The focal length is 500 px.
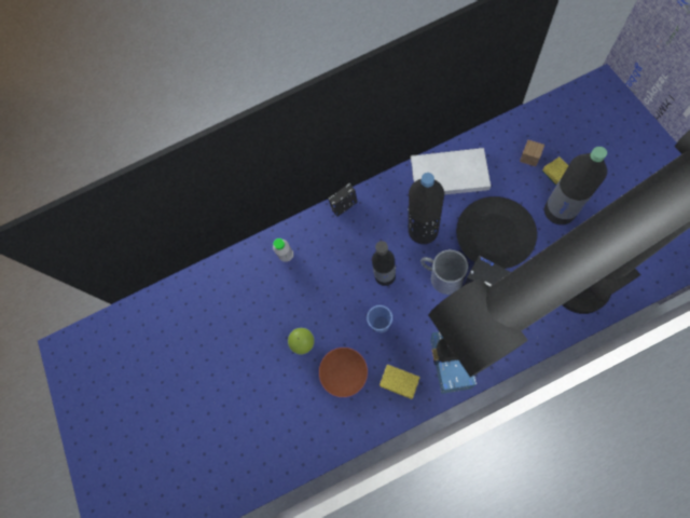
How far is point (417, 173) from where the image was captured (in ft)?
4.874

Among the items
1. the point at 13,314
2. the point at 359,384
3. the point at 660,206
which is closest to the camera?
the point at 660,206

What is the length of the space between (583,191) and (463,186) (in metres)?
0.339

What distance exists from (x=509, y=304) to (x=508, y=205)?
75.1 cm

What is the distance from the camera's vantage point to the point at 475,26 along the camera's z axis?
1593mm

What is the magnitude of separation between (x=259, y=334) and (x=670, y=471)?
4.839 ft

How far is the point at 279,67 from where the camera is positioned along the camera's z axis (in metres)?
2.478

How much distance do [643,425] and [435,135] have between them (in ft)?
4.354

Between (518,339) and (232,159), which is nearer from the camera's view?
(518,339)

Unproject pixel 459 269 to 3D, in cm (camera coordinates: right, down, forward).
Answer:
(31.5, 2.8, 137.9)

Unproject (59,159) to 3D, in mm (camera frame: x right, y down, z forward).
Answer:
(-1388, -485, 2442)

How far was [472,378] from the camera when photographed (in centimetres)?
102.1

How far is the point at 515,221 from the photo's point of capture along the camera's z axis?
1420mm

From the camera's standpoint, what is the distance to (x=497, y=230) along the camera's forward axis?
55.92 inches

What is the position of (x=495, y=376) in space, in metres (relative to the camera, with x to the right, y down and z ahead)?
(0.388, 0.301, 1.294)

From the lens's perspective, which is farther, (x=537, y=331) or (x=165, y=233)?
(x=165, y=233)

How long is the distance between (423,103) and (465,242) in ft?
2.218

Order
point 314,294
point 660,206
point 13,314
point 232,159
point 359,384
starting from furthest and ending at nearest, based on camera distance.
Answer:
point 13,314
point 232,159
point 314,294
point 359,384
point 660,206

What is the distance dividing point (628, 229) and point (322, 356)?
860 millimetres

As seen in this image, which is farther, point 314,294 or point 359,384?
point 314,294

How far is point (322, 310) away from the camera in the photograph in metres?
1.404

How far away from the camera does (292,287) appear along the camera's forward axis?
1.436 m

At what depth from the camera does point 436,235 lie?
1414 mm
